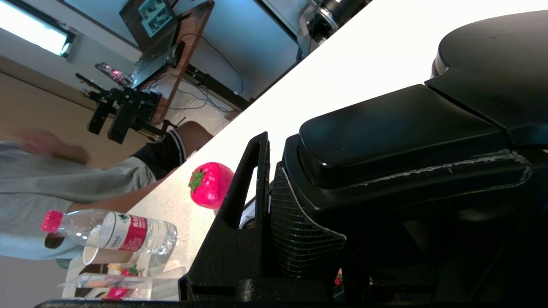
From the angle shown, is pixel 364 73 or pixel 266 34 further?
pixel 266 34

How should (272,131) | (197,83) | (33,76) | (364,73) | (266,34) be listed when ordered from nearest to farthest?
(364,73), (272,131), (197,83), (266,34), (33,76)

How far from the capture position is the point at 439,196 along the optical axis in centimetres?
6.3

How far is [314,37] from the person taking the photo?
139.5cm

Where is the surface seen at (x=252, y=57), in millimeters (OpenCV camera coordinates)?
(-134, -624, 1740)

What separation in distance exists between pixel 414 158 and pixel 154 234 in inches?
21.13

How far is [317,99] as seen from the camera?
0.416 m

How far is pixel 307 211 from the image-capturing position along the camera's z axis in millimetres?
67

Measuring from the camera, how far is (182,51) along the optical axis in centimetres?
106.4

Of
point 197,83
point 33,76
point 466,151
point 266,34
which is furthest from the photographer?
point 33,76

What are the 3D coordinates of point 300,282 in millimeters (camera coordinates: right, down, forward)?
(6, 28, 62)

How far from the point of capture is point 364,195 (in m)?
0.063

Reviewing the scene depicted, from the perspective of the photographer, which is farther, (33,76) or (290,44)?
(33,76)

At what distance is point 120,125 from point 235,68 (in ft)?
2.981

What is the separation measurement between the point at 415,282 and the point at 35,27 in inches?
162.80

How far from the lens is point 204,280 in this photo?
0.221 ft

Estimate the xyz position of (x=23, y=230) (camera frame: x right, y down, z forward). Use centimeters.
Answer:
(-73.4, 21.7, 80.7)

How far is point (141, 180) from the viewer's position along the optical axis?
3.693ft

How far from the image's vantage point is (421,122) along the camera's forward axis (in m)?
0.070

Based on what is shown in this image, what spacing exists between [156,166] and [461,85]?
4.097 feet

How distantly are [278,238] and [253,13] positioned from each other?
165.4cm

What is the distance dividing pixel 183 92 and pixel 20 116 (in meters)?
1.715

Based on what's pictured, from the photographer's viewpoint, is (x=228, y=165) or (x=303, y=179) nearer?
(x=303, y=179)
